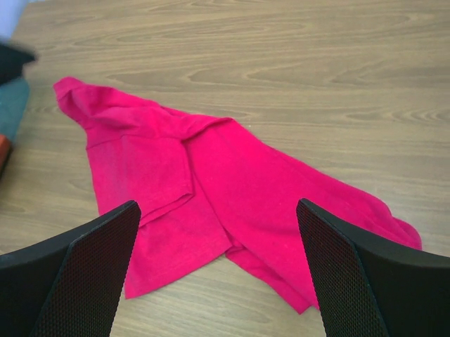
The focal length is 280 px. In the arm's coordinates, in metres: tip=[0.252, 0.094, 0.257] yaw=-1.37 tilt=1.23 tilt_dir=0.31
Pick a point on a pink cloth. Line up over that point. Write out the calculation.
Pink cloth: at (216, 192)
Spot straight below the gripper: (277, 241)
Offset right in the image: about -0.082 m
Offset up in the image: about 0.073 m
Image right, in the arm's axes = (cos(yaw), sin(yaw)) = (cos(-1.37), sin(-1.37)) = (0.199, -0.980)
Image up, in the arm's axes = (-sin(yaw), cos(yaw)) = (0.980, 0.199)
Move = offset right * image right + offset up * image up = -0.082 * (0.199, -0.980) + 0.073 * (0.980, 0.199) = (0.055, 0.095) m
Goal = tip + move = (0.252, 0.094) + (0.055, 0.095) = (0.307, 0.189) m
Distance to move = sqrt(0.055^2 + 0.095^2) = 0.110 m
Lined up to begin with (within 0.02 m)? 0.110 >= 0.02, so no
